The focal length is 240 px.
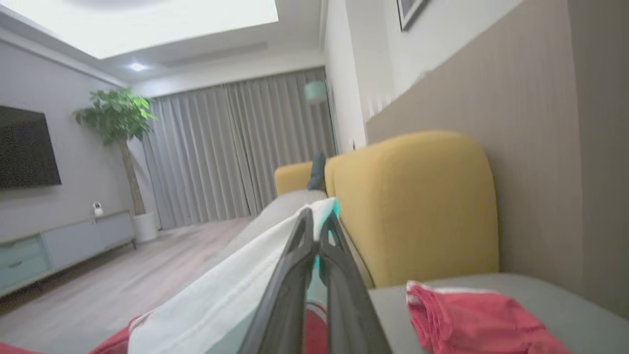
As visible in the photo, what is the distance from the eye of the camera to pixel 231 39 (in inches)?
124.20

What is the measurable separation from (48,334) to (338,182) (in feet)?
5.823

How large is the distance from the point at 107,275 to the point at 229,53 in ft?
10.493

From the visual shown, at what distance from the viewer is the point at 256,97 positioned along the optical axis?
379.3 centimetres

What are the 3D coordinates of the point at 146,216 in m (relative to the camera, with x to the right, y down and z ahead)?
(-2.258, 0.265, 3.216)

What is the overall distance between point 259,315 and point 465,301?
0.384 meters

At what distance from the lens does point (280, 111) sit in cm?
382.6

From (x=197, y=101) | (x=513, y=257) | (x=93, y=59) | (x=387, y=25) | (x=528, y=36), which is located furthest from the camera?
(x=197, y=101)

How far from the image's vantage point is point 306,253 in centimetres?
7.9

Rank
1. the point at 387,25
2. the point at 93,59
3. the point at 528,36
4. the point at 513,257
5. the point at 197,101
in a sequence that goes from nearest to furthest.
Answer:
the point at 528,36, the point at 513,257, the point at 387,25, the point at 93,59, the point at 197,101

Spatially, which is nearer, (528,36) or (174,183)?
(528,36)

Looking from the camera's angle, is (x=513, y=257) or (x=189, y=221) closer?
(x=513, y=257)

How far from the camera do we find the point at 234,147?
12.736 feet

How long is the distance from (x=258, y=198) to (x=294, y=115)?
4.770 ft

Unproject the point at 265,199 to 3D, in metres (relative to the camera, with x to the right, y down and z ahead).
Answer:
(-0.823, 0.042, 4.012)

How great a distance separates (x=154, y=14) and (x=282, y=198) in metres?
2.057

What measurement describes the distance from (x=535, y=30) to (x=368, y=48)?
1596mm

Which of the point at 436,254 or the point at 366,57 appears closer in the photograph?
the point at 436,254

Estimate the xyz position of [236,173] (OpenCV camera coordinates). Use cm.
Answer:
(-127.2, -37.5, 394.0)

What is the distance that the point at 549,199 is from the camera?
0.470 metres

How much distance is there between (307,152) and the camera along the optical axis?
3920 mm

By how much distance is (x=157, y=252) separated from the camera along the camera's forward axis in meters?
2.609

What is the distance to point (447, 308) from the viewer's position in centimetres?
29.7
